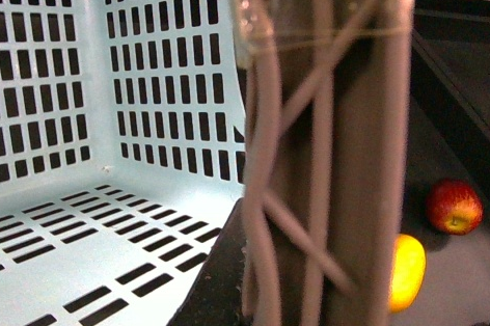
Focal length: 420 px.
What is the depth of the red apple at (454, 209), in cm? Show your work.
True size ≈ 8.4 cm
Endpoints: (454, 180), (454, 234)
Apparent size = 234 − 180 = 54 px
Depth = focal length × true size / apparent size = 420 × 8.4 / 54 = 65.3 cm
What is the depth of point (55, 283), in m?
0.224
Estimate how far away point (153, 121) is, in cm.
32.7
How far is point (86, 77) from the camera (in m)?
0.338
